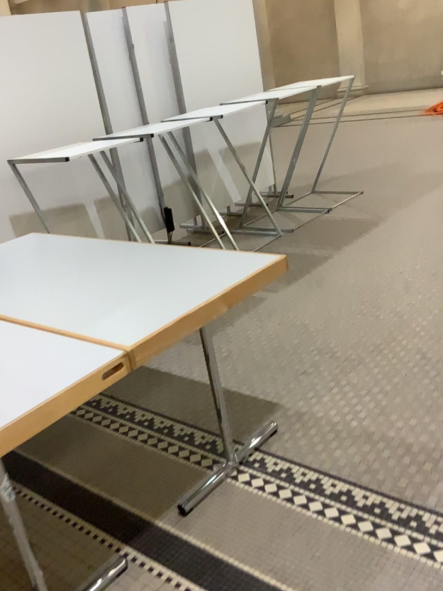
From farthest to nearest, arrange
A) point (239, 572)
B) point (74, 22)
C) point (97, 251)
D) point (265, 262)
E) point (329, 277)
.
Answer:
point (74, 22), point (329, 277), point (97, 251), point (265, 262), point (239, 572)

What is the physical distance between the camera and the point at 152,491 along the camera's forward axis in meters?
2.33

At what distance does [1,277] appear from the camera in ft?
8.71

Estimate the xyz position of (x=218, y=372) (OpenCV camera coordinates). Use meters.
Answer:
(-0.01, 0.39, 3.08)

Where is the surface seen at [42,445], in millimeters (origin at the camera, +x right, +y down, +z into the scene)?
(-795, 664, 2728)

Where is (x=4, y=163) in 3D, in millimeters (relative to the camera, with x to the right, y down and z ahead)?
(-1415, -856, 3983)

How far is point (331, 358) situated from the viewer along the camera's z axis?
3.07 m

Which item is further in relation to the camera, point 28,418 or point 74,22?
point 74,22

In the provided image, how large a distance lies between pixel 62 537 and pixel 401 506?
117 centimetres

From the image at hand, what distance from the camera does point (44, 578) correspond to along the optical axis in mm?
1992

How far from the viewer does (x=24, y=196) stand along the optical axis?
13.4ft

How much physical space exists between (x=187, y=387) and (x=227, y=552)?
115 cm

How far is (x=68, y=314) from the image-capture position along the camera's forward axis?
6.94 ft

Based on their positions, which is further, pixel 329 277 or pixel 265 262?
pixel 329 277

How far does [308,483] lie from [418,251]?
8.09 feet

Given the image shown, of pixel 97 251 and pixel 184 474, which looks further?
pixel 97 251

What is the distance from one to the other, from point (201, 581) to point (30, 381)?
0.81m

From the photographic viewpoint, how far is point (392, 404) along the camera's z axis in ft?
8.62

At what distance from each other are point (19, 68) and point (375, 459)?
3.31 metres

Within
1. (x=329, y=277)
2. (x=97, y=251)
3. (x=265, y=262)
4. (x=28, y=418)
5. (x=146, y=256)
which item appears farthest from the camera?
(x=329, y=277)

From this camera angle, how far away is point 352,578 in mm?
1823

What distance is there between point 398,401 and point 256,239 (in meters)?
2.52

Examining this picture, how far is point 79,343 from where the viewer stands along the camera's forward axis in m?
1.88
